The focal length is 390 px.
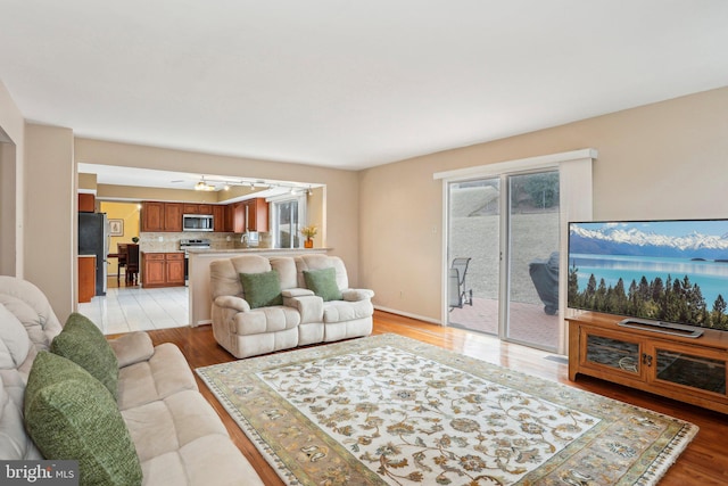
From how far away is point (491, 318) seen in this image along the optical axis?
197 inches

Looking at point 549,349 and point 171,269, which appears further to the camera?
point 171,269

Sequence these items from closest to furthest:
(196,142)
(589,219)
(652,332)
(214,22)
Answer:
1. (214,22)
2. (652,332)
3. (589,219)
4. (196,142)

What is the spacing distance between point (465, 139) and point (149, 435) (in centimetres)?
434

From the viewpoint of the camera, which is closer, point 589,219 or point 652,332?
point 652,332

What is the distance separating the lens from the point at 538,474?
6.86 ft

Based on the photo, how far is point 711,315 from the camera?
2.88 m

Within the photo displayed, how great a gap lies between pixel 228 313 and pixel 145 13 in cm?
297

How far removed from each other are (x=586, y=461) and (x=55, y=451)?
2506 mm

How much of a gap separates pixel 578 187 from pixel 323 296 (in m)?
3.15

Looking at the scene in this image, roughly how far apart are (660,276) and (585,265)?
586 mm

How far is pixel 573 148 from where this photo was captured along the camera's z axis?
4.04 meters

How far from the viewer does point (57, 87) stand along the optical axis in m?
3.18

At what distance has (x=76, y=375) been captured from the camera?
4.58ft

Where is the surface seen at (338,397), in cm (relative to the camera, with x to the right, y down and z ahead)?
(-20, 122, 306)

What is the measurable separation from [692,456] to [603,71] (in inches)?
101

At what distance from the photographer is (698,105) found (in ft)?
10.6

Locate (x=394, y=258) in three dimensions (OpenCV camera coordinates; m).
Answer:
(0.49, 0.26, 6.33)

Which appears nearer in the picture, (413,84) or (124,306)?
(413,84)

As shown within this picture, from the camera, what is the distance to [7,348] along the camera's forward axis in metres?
1.55

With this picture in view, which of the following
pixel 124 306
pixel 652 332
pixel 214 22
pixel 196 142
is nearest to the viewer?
pixel 214 22

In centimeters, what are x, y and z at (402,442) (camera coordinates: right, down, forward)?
(24, 124, 241)

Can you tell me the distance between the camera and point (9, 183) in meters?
3.66
